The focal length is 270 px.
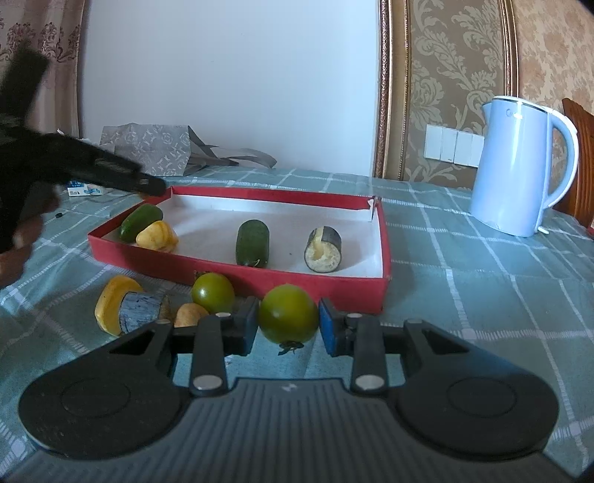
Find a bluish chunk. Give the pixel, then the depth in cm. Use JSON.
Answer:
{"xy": [141, 310], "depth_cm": 16.7}

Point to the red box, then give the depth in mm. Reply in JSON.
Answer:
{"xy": [237, 269], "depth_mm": 217}

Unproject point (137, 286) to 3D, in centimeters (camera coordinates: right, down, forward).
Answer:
(-12.2, 4.1, 19.9)

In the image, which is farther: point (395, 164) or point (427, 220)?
point (395, 164)

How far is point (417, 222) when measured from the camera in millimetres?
389

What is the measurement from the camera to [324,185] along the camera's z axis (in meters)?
0.545

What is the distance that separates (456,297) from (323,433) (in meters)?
0.244

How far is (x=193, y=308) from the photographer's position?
18.1cm

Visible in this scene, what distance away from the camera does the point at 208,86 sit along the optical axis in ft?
2.597

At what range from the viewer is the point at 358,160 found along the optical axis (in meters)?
0.785

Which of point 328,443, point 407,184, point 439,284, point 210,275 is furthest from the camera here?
point 407,184

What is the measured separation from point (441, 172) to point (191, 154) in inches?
24.94

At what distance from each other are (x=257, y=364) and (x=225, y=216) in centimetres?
25.6

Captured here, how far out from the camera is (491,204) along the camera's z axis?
38.3 cm

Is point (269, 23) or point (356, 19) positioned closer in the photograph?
point (356, 19)

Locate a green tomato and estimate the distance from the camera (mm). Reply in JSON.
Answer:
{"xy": [289, 310], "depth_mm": 118}

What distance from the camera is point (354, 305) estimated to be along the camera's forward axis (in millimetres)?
211

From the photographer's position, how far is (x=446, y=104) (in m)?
0.571

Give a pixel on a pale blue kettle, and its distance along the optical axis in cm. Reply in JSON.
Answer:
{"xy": [519, 167], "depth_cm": 33.1}

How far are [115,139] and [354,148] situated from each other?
2.184 ft

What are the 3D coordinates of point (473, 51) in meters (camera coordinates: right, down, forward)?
(0.491, -0.486, 0.484)
